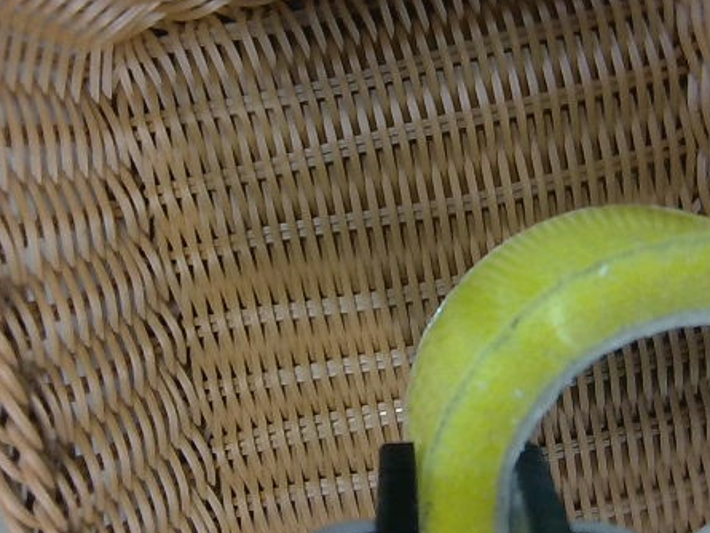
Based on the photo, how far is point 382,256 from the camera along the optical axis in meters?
0.24

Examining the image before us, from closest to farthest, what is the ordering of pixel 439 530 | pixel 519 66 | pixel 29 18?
pixel 439 530
pixel 29 18
pixel 519 66

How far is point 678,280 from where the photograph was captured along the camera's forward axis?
0.12m

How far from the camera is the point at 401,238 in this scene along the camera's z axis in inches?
9.33

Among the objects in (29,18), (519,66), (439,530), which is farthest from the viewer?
(519,66)

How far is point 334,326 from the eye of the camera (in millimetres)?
248

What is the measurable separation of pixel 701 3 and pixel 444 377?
0.14 metres

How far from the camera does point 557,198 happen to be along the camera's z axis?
0.755 feet

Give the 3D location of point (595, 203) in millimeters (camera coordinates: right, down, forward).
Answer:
(76, -20, 229)

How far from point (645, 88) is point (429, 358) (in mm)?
123

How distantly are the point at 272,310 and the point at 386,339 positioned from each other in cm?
3.9

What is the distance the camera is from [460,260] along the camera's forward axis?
23.7cm

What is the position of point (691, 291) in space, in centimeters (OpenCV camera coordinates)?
(5.8, 0.4, 12.5)

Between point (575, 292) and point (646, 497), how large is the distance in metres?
0.15

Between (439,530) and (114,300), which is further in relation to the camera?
(114,300)

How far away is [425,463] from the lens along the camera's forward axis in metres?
0.14

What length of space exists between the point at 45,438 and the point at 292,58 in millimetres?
129

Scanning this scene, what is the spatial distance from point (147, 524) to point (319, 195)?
113mm

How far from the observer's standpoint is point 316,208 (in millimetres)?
240

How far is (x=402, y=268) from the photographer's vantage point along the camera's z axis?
0.795 ft

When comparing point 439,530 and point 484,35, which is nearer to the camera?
point 439,530

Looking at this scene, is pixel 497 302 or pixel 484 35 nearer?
pixel 497 302

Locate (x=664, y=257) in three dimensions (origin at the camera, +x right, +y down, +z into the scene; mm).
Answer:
(53, -1, 125)
